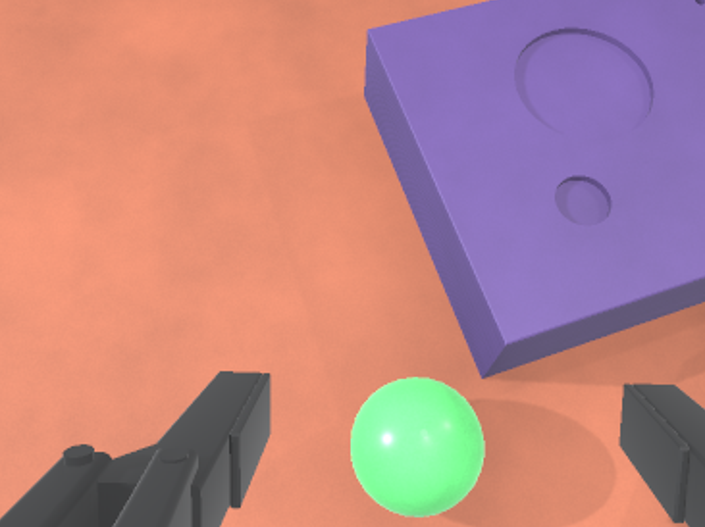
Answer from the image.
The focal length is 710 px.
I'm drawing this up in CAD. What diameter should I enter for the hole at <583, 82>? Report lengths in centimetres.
5.3
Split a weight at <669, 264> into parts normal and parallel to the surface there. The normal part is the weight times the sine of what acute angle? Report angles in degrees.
90
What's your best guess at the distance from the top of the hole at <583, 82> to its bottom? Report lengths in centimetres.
0.3
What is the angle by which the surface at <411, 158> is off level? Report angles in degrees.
90
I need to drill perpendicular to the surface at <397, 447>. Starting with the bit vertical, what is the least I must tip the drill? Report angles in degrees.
24
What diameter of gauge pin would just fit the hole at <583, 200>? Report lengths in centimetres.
2.0
